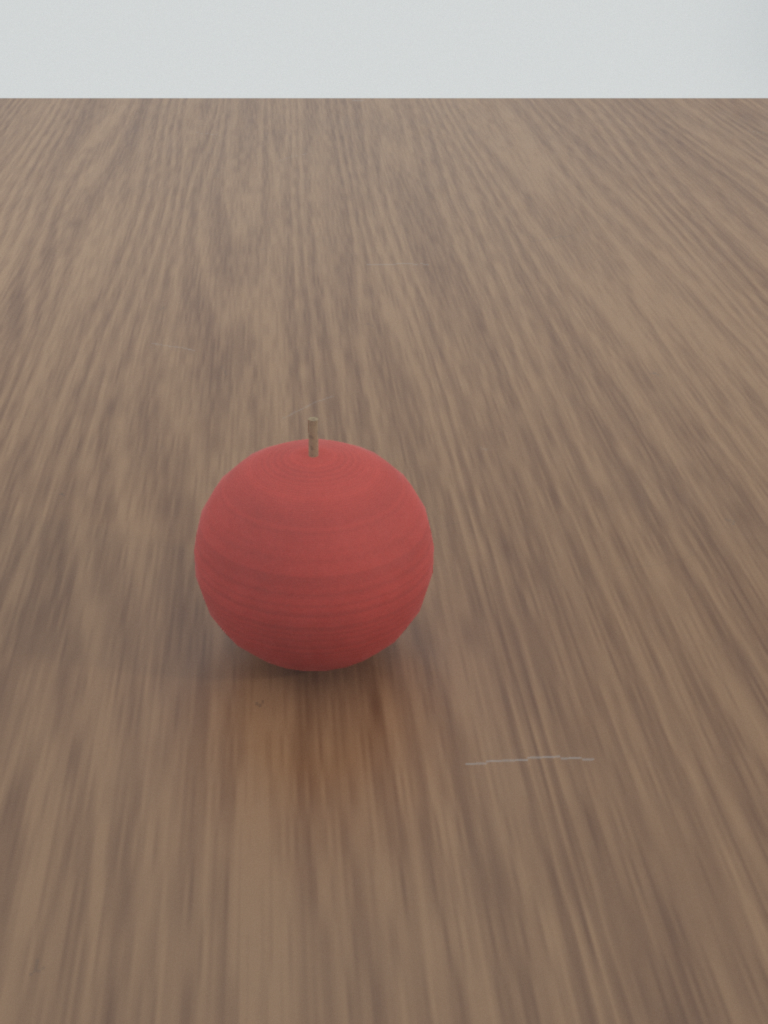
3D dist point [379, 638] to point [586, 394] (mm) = 213
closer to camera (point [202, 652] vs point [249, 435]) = point [202, 652]
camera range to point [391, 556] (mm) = 328
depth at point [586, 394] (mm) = 518
